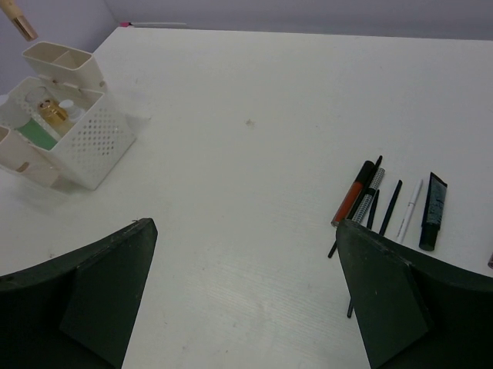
Question: To open up the sideways distance to the black squeeze tube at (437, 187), should the arm shift left or right as seen by the wrist camera?
a. left
b. right
Answer: a. left

Question: Which sideways direction, right or left, would bring the gripper nearer to the black squeeze tube as the camera sees it?
a. right
b. left
Answer: a. right

